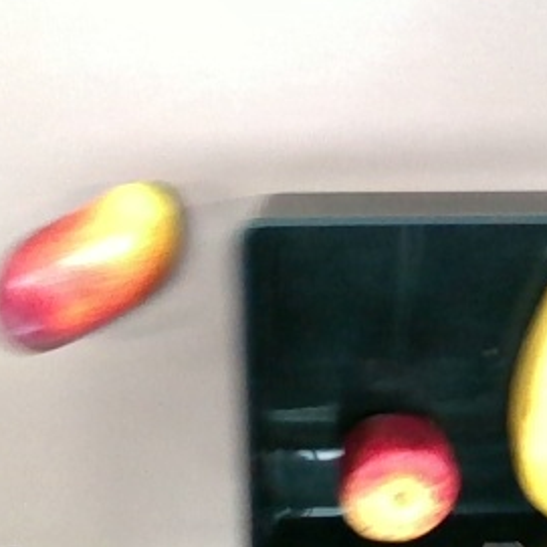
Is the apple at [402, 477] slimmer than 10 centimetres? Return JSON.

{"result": true}

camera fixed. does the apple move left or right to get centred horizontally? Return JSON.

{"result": "left"}

